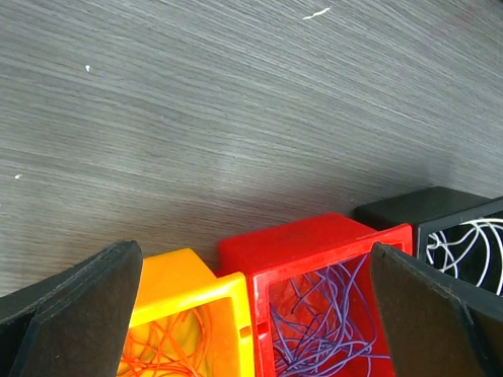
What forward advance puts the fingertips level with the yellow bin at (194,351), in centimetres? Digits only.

2.0

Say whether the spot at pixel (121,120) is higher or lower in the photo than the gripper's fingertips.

higher

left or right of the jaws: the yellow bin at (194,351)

left

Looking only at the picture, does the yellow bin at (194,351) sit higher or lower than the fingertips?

lower

